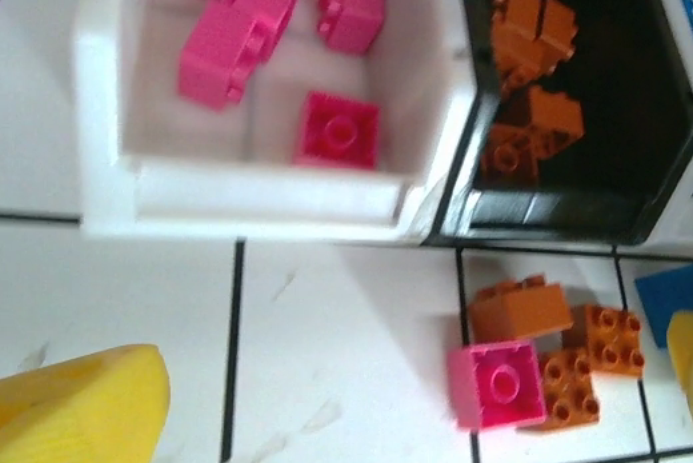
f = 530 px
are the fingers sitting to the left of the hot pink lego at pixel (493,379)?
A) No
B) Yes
B) Yes
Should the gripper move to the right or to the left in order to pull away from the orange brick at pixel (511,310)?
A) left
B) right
A) left
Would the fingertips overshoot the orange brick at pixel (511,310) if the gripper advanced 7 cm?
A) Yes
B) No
B) No
